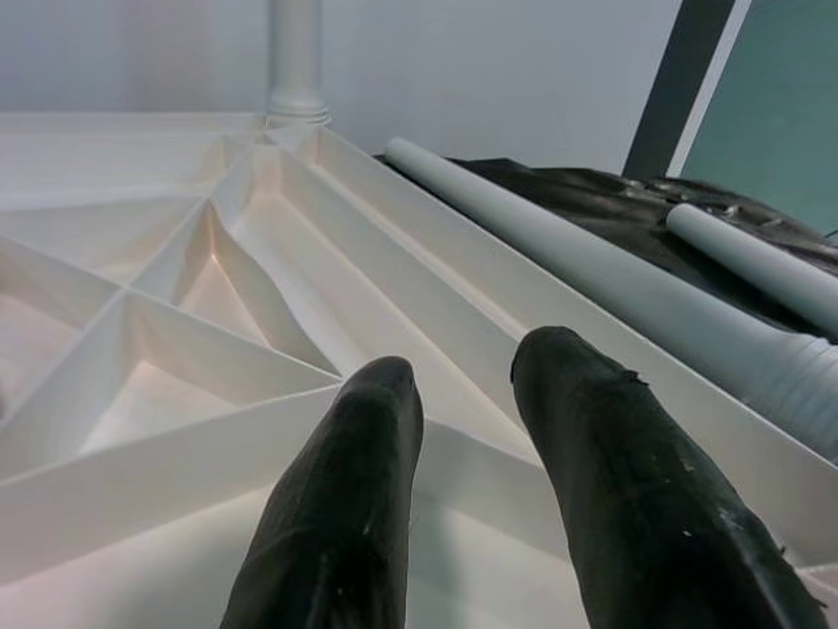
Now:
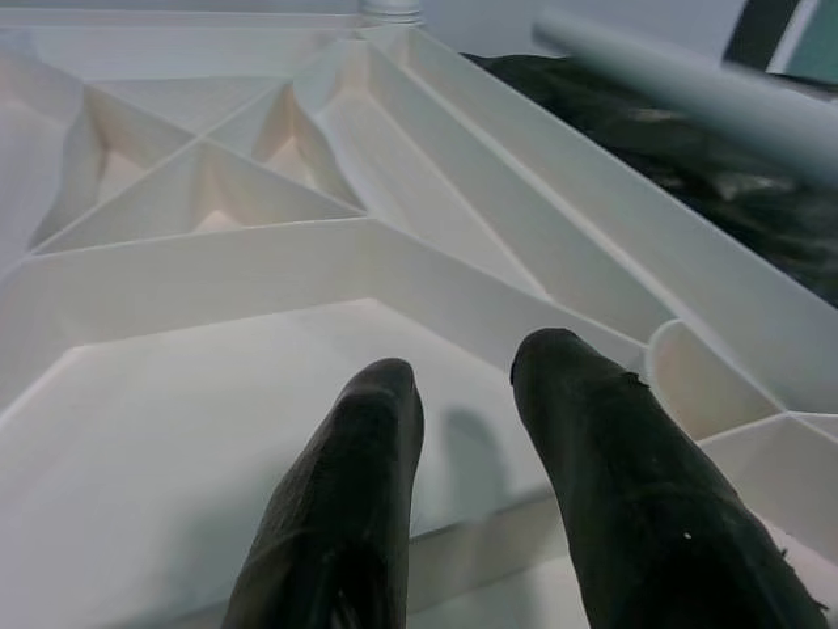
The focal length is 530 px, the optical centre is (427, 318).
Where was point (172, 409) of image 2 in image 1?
out of view
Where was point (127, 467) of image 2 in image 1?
out of view
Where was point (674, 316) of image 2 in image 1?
hidden
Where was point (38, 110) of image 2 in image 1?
out of view
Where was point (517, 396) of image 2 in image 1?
on the gripper
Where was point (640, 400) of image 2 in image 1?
on the gripper
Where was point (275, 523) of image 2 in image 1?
on the gripper
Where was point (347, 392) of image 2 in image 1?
on the gripper
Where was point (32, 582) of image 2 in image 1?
out of view
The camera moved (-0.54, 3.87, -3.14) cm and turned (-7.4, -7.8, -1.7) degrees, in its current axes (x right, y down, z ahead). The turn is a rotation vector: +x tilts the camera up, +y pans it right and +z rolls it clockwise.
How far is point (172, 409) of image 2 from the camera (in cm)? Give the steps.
Match in image 1: out of view, so can't triangulate
Estimated depth ≈ 15.1 cm
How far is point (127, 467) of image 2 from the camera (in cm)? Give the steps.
Match in image 1: out of view, so can't triangulate
Estimated depth ≈ 13.5 cm
